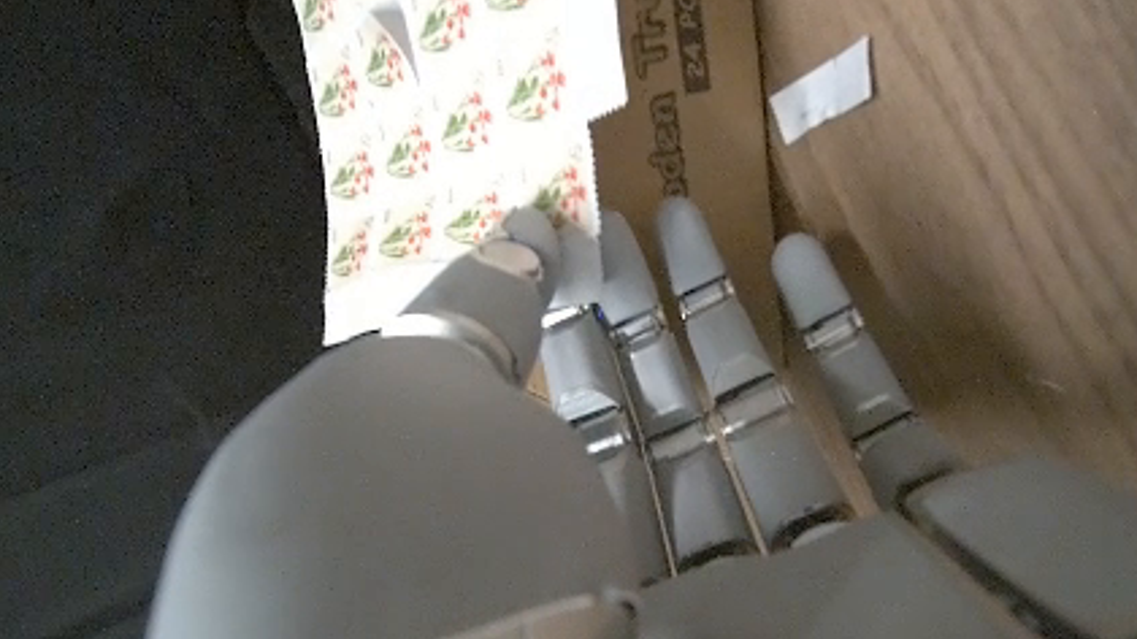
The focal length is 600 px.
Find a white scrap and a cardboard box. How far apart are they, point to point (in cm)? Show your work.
White scrap: at (818, 93), depth ≈ 16.0 cm
Cardboard box: at (713, 31), depth ≈ 16.7 cm
Difference in the image plane ≈ 3.3 cm
Depth difference = 16.7 - 16.0 = 0.7 cm
Straight-line distance = √(difference in the image plane² + depth difference²) = √(3.3² + 0.7²) = 3.4 cm
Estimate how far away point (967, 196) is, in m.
0.14
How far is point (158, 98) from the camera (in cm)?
43.8
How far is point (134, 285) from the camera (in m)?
0.40
